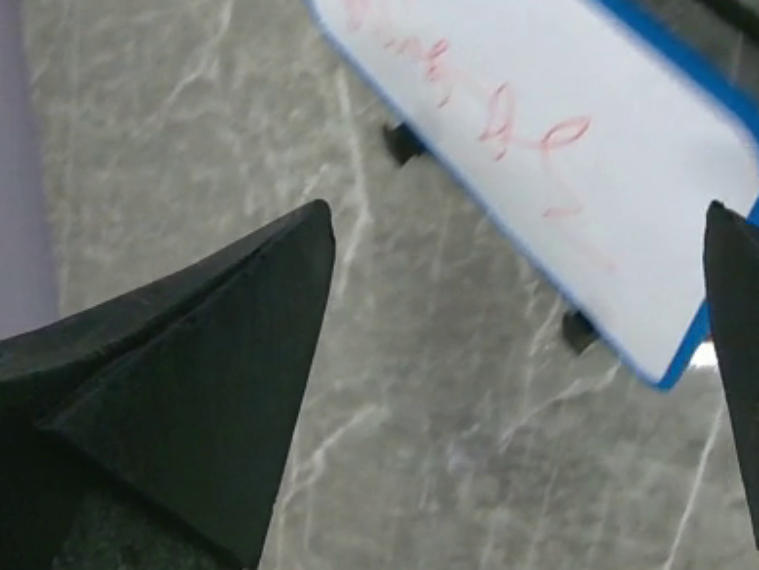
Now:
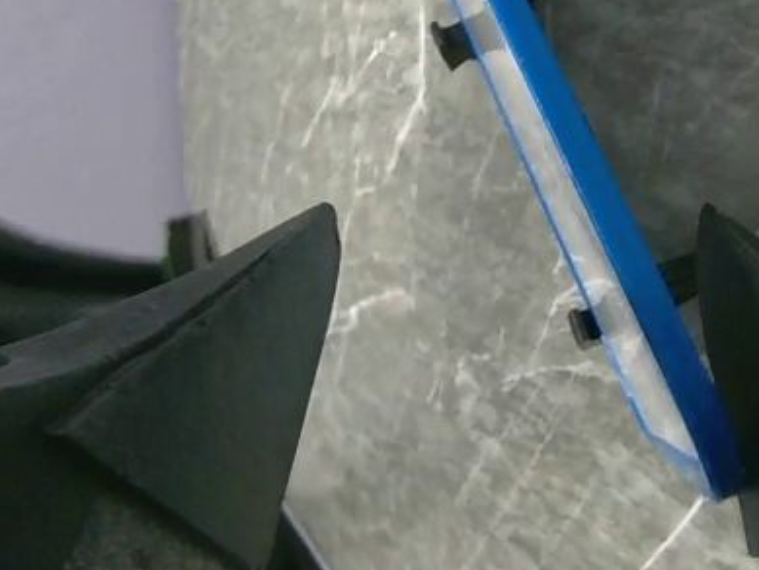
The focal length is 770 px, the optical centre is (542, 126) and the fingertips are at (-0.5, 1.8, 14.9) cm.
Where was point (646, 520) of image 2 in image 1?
[664, 501]
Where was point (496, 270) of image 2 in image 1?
[470, 339]
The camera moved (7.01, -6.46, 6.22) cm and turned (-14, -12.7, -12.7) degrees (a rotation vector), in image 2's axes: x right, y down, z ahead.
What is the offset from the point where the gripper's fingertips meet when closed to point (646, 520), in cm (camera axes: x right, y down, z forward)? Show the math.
In image 1: (664, 501)
Lens distortion: small
Without the rotation = (664, 501) rotated by (14, 12.7, 12.7) degrees = (764, 337)
Disparity in y = 337 − 520 = -183 px
Pixels from centre = 337 − 126 = 211 px
Depth = (focal length × move down − pixels from centre × move ahead) ÷ disparity = (770 × (-6.46) − 211 × 6.22) ÷ (-183) = (-4974.2 − 1312.42) ÷ (-183) = -6286.62 ÷ (-183) = 34.4 cm
Right of the camera ≈ 4.7 cm
Down from the camera ≈ 17.8 cm
From the fingertips = (right, down, depth) − fingertips = (4.7, 17.8, 34.4) − (-0.5, 1.8, 14.9) = (5.2, 16.0, 19.5) cm
Between the fingers? no
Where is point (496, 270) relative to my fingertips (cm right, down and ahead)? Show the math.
In image 1: (470, 339)
Lens distortion: small
Without the rotation = (470, 339) rotated by (14, 12.7, 12.7) degrees = (617, 145)
Disparity in y = 145 − 270 = -125 px
Pixels from centre = 145 − 126 = 19 px
Depth = (focal length × move down − pixels from centre × move ahead) ÷ disparity = (770 × (-6.46) − 19 × 6.22) ÷ (-125) = (-4974.2 − 118.18) ÷ (-125) = -5092.38 ÷ (-125) = 40.7 cm
Right of the camera = (x − centre x) × depth ÷ focal length = (496 − 542) × 40.7 ÷ 770 = -2.4 cm
Down from the camera = (y − centre y) × depth ÷ focal length = (270 − 126) × 40.7 ÷ 770 = 7.6 cm
From the fingertips = (right, down, depth) − fingertips = (-2.4, 7.6, 40.7) − (-0.5, 1.8, 14.9) = (-1.9, 5.8, 25.8) cm
Between the fingers? no
